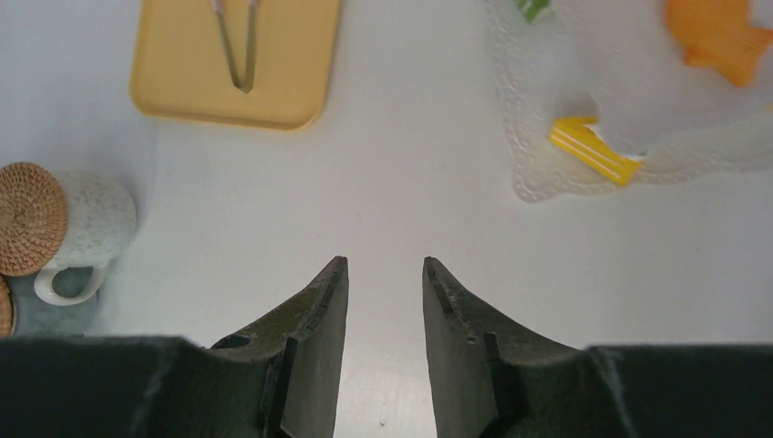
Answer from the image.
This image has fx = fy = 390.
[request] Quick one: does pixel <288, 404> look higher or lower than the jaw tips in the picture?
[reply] Pixel <288, 404> is lower in the picture.
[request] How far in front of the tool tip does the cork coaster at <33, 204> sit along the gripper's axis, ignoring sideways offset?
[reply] For the fingertips to be even with the cork coaster at <33, 204>, the arm must advance 14.0 cm.
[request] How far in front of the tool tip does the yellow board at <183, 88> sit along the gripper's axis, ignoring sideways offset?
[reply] For the fingertips to be even with the yellow board at <183, 88>, the arm must advance 28.7 cm.
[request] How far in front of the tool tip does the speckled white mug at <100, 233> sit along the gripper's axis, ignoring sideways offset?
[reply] For the fingertips to be even with the speckled white mug at <100, 233>, the arm must advance 13.9 cm.
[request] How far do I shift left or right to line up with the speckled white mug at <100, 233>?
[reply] The left/right gap between the gripper fingers and the speckled white mug at <100, 233> measures 27.0 cm left.
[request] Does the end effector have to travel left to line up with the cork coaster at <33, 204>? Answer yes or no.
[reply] yes
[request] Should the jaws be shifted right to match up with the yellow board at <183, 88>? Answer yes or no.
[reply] no
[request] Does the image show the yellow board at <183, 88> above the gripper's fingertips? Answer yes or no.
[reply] Yes.
